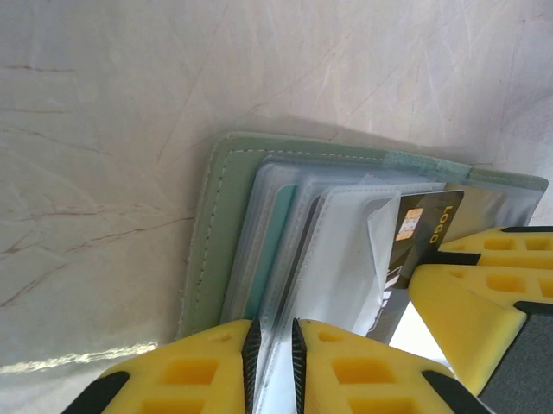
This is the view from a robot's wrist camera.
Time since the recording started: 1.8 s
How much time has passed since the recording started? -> 1.8 s
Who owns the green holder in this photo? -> Can't tell from the photo.
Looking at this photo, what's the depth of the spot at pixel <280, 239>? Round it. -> 8 cm
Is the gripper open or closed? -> The gripper looks open, with a gap between its fingers.
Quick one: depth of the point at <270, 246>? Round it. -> 8 cm
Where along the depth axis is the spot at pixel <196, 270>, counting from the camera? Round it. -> 8 cm
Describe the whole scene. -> A green card holder with stitched edges and clear plastic sleeves lies open on a pale, marbled surface with reddish-brown veins. A dark card with yellowish lettering sticks out of one of the sleeves. Yellow gripper fingers with black pads reach in from the bottom and right of the view.
